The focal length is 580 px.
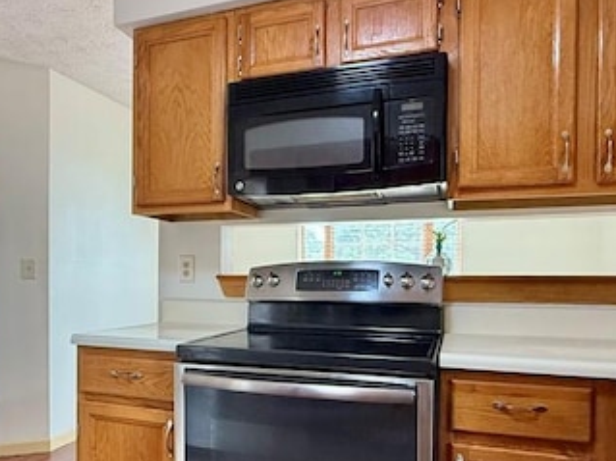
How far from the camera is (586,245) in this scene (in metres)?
2.12

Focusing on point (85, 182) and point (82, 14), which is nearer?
point (82, 14)

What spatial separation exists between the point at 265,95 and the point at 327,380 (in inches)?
41.1

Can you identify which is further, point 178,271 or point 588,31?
point 178,271

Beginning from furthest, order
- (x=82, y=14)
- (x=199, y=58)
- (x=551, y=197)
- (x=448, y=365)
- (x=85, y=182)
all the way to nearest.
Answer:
(x=85, y=182) → (x=82, y=14) → (x=199, y=58) → (x=551, y=197) → (x=448, y=365)

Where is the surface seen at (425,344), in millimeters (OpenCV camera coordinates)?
(357, 358, 1792)

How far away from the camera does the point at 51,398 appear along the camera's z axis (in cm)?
345

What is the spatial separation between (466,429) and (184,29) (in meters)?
1.71

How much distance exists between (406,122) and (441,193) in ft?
0.95

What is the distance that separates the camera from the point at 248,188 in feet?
6.76

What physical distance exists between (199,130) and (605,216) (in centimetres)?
144

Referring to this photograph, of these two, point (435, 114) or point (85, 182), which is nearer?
point (435, 114)

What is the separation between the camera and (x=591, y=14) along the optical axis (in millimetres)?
1821

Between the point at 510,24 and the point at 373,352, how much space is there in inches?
42.6

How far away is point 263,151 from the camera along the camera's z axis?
6.74ft

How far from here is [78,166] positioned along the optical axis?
381 cm

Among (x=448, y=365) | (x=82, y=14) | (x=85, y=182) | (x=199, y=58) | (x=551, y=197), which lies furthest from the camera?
(x=85, y=182)

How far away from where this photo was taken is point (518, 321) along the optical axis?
6.55 ft

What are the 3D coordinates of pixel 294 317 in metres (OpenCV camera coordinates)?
(-0.06, 0.33, 2.12)

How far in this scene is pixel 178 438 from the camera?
172 cm

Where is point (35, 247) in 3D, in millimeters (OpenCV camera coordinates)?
(-1707, 114, 3466)

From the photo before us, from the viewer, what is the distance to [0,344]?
331cm

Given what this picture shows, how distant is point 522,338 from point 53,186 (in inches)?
114
